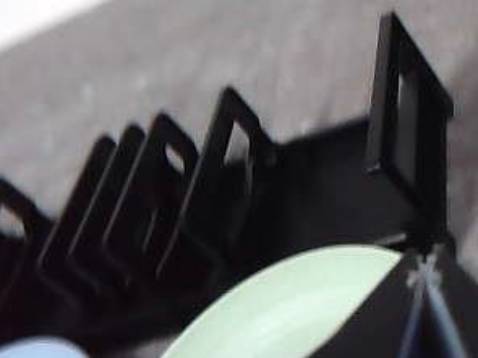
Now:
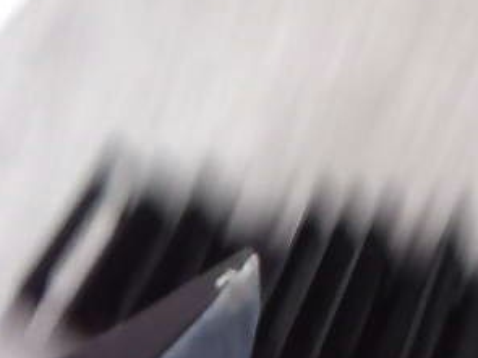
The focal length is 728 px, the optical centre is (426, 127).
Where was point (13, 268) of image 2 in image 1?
out of view
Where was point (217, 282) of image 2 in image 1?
on the gripper
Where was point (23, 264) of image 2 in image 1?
out of view
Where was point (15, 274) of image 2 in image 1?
out of view
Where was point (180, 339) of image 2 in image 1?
on the gripper
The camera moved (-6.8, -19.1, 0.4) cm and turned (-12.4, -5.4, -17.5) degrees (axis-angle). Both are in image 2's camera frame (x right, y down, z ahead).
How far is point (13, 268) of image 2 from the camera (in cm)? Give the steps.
In image 1: out of view, so can't triangulate
Depth by eye ≈ 61.3 cm
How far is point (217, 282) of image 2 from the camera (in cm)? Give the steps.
In image 1: it moves with the camera, so can't triangulate
Depth by eye ≈ 11.1 cm
